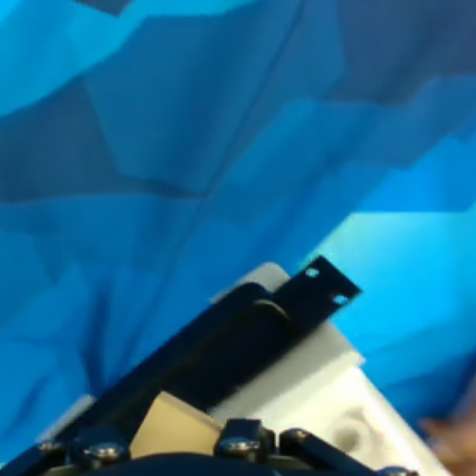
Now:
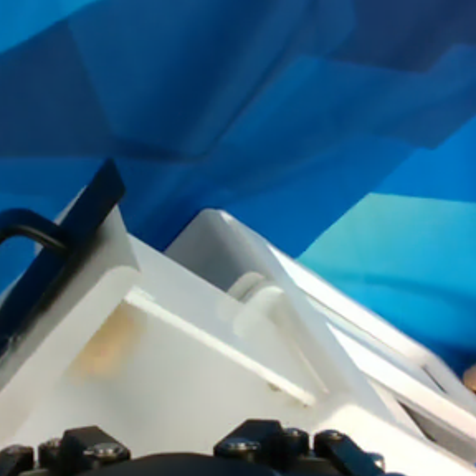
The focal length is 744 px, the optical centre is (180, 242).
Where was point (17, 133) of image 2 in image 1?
[35, 178]
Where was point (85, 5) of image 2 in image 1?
[100, 60]
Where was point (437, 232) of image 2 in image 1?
[408, 242]
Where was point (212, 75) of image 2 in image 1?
[215, 117]
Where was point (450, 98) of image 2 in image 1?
[423, 126]
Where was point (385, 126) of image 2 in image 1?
[367, 154]
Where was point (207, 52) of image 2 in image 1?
[211, 96]
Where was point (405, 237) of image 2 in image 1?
[381, 248]
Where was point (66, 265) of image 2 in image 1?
moved
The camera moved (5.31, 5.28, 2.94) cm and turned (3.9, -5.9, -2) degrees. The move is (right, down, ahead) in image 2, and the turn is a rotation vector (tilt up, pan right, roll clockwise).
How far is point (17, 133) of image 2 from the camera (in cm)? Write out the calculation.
In image 1: (35, 178)
Lens distortion: small
With the camera's turn undone = (35, 178) rotated by (-3.9, 5.9, 2) degrees = (115, 226)
Disparity in x = 115 − 17 = 98 px
Pixels from centre = 115 − 180 = -65 px
Depth = (focal length × move right − pixels from centre × move ahead) / disparity = (744 × 5.31 − (-65) × 2.94) / 98 = (3950.64 − (-191.1)) / 98 = 4141.74 / 98 = 42.3 cm
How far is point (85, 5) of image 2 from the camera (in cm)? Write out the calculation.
In image 1: (100, 60)
Lens distortion: small
With the camera's turn undone = (100, 60) rotated by (-3.9, 5.9, 2) degrees = (183, 112)
Disparity in y = 112 − 5 = 107 px
Pixels from centre = 112 − 242 = -130 px
Depth = (focal length × move down − pixels from centre × move ahead) / disparity = (744 × 5.28 − (-130) × 2.94) / 107 = (3928.32 − (-382.2)) / 107 = 4310.52 / 107 = 40.3 cm
